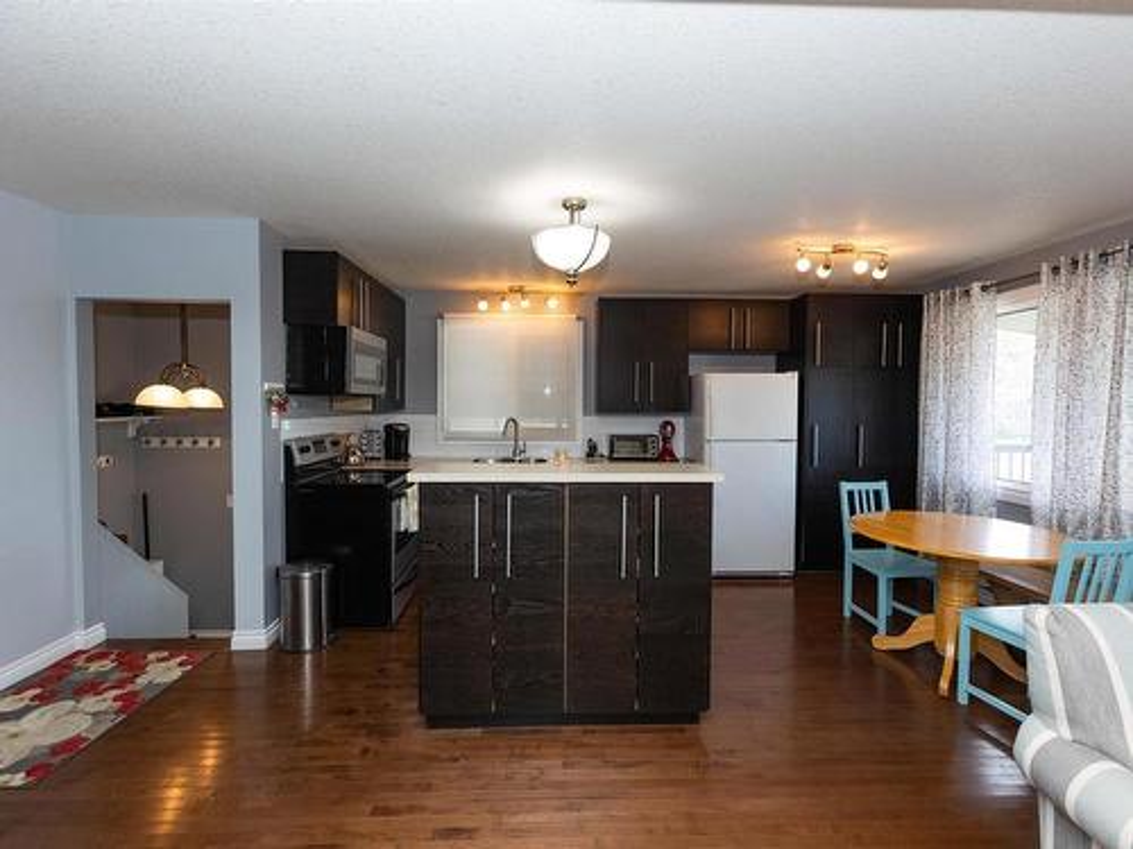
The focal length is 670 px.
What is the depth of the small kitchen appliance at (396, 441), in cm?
579.7
